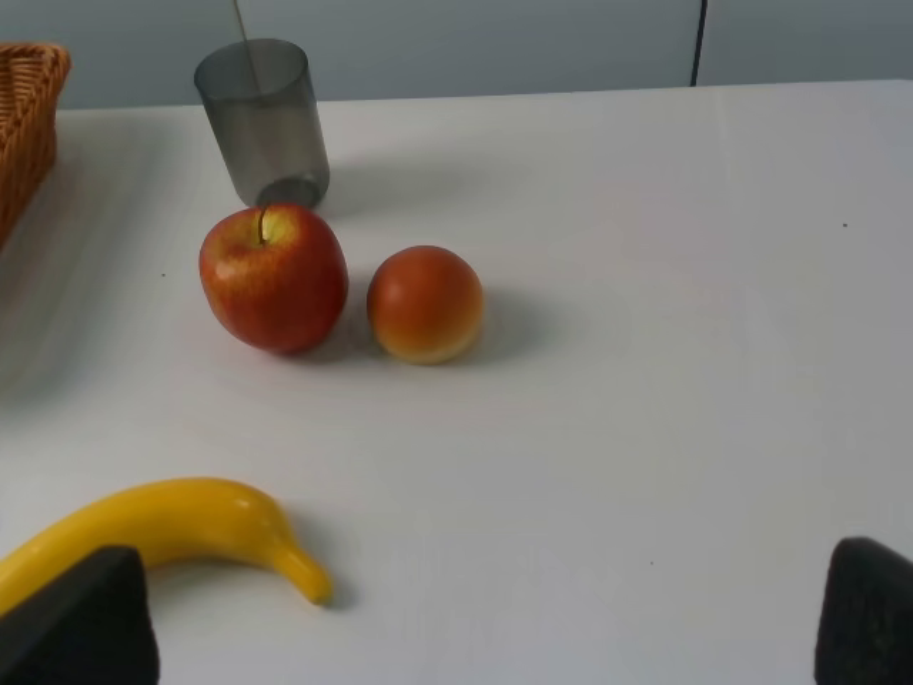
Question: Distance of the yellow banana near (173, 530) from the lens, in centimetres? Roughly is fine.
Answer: Looks like 39 centimetres.

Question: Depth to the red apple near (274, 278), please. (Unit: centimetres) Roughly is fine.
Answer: Somewhere near 45 centimetres.

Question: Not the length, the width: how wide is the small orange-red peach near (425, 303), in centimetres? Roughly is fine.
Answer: About 6 centimetres across.

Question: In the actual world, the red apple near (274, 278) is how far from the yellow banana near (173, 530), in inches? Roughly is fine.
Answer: 5 inches or so.

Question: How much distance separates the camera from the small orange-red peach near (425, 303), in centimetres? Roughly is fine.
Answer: 45 centimetres.

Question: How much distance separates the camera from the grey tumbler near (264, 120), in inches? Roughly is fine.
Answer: The grey tumbler near (264, 120) sits about 21 inches away.

